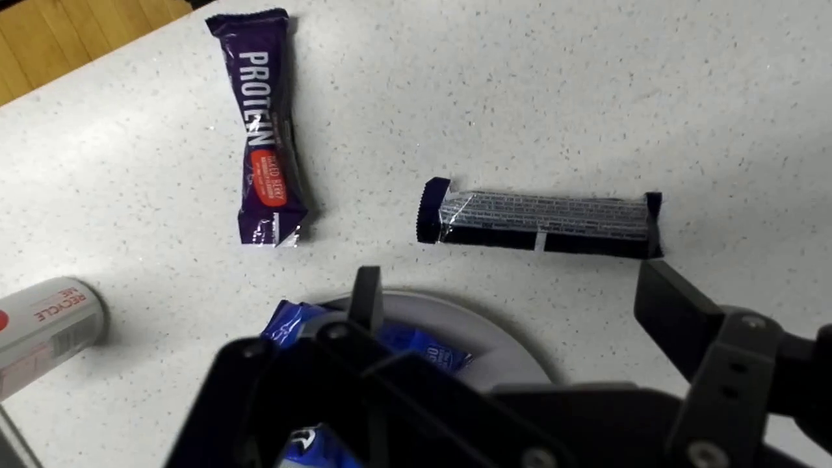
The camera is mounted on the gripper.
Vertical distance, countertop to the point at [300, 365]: 0.221m
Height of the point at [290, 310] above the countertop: 0.034m
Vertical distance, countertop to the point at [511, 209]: 0.020m
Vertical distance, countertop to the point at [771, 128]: 0.000m
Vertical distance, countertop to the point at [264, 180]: 0.030m
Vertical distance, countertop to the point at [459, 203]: 0.016m
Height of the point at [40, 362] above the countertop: 0.063m
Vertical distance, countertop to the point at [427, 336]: 0.019m
